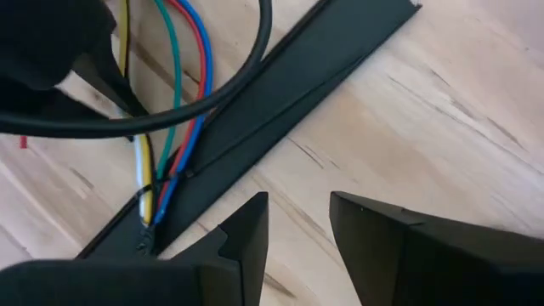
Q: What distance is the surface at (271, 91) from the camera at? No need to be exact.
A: 20 cm
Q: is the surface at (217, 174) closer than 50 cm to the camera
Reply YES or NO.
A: YES
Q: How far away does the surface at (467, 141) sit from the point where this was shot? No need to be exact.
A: 18 cm
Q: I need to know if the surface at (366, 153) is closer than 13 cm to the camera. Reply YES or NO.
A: NO
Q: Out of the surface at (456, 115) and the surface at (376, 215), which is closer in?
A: The surface at (376, 215)
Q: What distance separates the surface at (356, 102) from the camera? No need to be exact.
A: 19 cm
